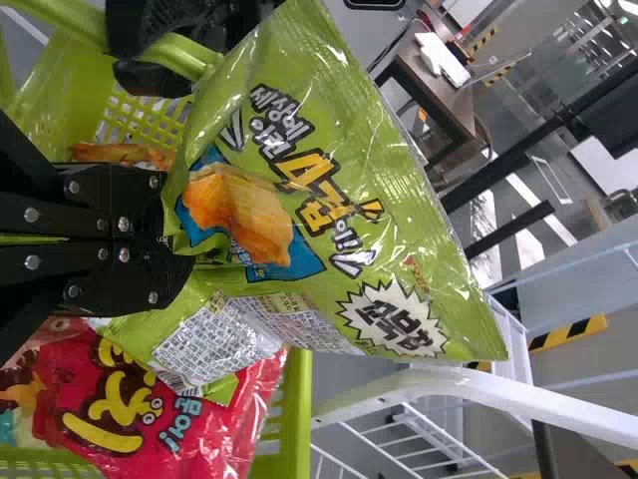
Operator: Estimate the camera's range to the spot at (618, 391).
1) 5.9 m 2) 1.3 m 3) 2.8 m 4) 12.3 m
Robot: 2
Operator: What's the z-distance of the spot at (66, 256) from the camera? (Unit: meters) Round it.
Robot: 0.1 m.
Operator: I want to know how far the spot at (574, 275) is from the camera.
1) 0.4 m 2) 0.2 m 3) 0.9 m 4) 1.9 m
Robot: 4
